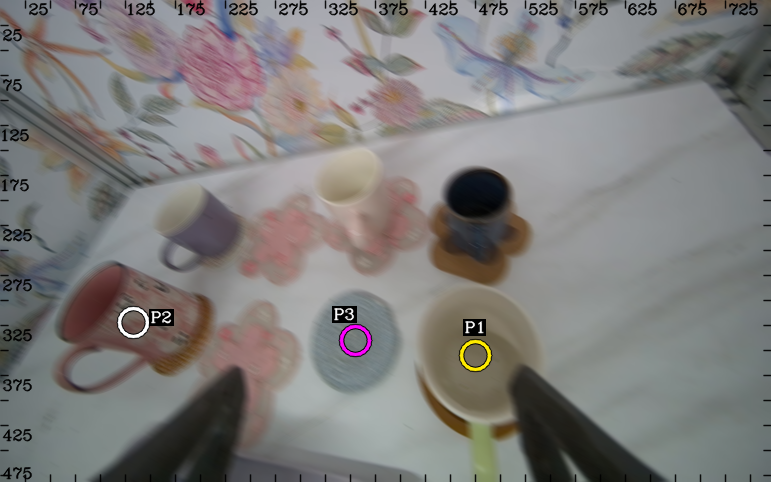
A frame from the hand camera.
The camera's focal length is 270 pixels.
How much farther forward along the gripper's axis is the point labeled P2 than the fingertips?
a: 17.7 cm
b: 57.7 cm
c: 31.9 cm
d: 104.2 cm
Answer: a: 17.7 cm
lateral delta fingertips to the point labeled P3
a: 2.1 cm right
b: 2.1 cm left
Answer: b: 2.1 cm left
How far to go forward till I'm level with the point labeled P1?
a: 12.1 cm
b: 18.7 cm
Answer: a: 12.1 cm
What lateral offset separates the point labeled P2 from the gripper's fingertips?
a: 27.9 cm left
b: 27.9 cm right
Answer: a: 27.9 cm left
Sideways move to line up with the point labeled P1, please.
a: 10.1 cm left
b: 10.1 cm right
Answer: b: 10.1 cm right
